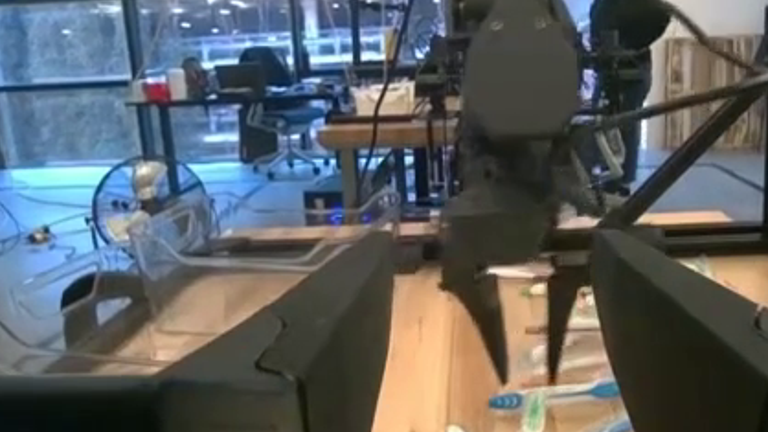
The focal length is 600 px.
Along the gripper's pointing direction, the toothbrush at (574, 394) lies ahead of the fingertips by 26.8 centimetres.
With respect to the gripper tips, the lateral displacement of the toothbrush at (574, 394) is 8.5 centimetres right.
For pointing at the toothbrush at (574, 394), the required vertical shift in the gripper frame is down.
